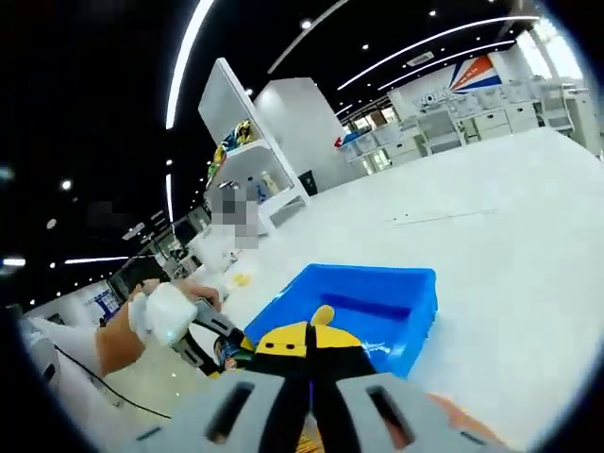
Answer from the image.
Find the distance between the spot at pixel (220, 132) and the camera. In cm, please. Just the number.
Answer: 144.1
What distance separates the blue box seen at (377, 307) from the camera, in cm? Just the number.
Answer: 26.5
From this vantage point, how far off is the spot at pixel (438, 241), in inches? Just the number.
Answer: 12.5
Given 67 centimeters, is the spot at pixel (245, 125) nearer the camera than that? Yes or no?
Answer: No.
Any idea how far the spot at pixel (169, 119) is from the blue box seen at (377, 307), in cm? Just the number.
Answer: 290.2
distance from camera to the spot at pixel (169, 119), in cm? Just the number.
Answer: 178.7
